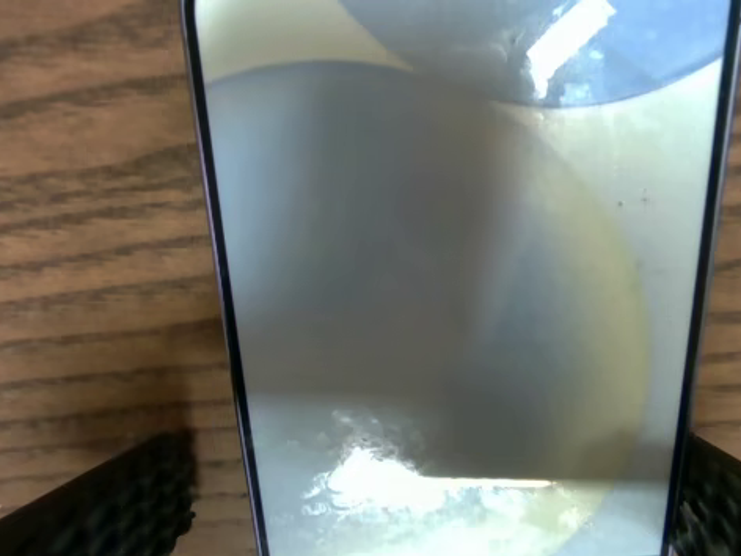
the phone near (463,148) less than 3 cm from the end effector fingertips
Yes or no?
No.

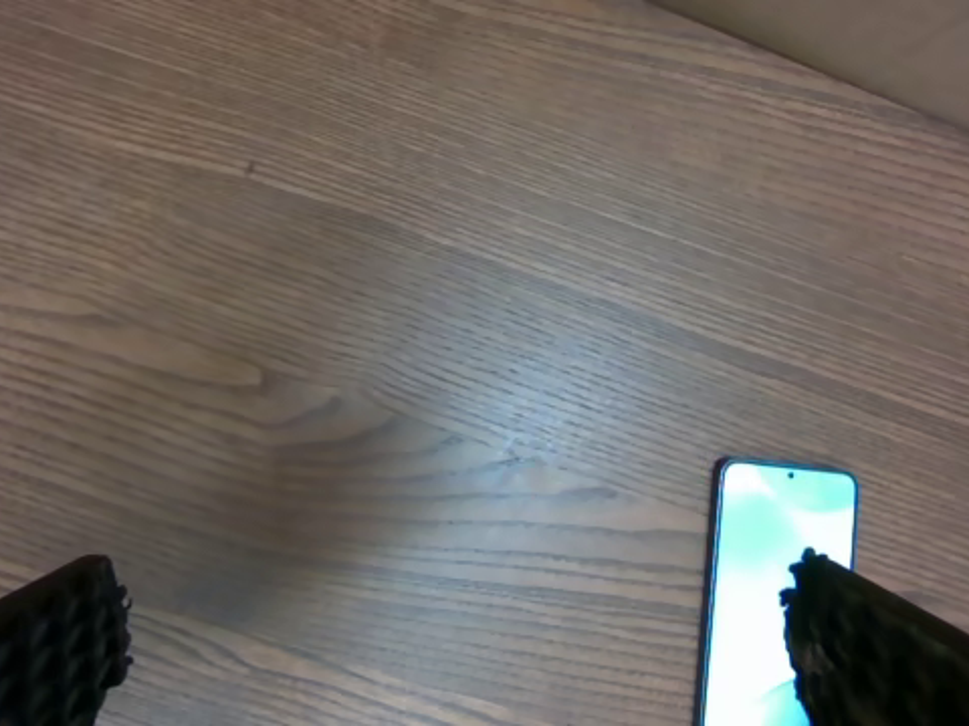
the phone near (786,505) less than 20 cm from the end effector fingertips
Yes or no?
No.

